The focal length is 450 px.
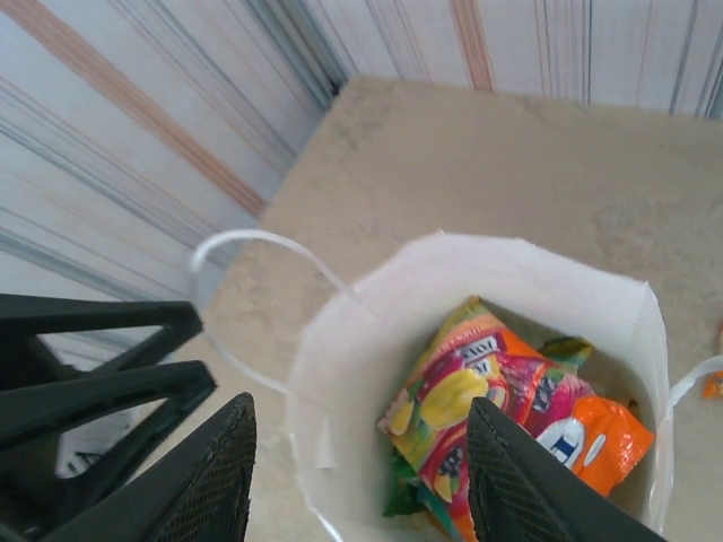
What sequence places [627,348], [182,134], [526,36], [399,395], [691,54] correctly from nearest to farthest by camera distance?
[627,348]
[399,395]
[691,54]
[526,36]
[182,134]

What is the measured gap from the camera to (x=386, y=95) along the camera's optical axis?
70.1 cm

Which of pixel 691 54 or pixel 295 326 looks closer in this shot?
pixel 691 54

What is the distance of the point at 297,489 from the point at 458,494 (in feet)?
0.887

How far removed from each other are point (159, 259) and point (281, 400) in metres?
0.297

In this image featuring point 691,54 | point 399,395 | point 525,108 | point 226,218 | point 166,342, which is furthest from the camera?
point 226,218

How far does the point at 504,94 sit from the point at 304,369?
1.649 feet

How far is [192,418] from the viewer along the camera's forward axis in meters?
0.605

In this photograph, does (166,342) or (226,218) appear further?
(226,218)

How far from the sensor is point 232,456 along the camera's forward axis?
82mm

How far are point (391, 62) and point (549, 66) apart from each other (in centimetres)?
24.5

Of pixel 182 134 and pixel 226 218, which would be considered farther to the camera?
pixel 226 218

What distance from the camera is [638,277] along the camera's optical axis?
439 mm

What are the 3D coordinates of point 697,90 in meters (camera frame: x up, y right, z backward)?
(0.183, 0.349, -0.455)

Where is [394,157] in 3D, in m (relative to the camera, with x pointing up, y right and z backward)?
(0.159, 0.052, -0.641)

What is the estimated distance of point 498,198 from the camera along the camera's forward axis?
1.779 ft

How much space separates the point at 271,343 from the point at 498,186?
357 mm

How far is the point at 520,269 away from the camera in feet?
0.904

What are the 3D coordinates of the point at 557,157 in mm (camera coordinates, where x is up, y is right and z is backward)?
(132, 238, -530)

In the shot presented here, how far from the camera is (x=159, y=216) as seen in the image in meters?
0.651

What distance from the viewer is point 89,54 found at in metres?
0.516

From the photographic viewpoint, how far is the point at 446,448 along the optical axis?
30.3cm

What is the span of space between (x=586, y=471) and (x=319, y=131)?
2.044ft
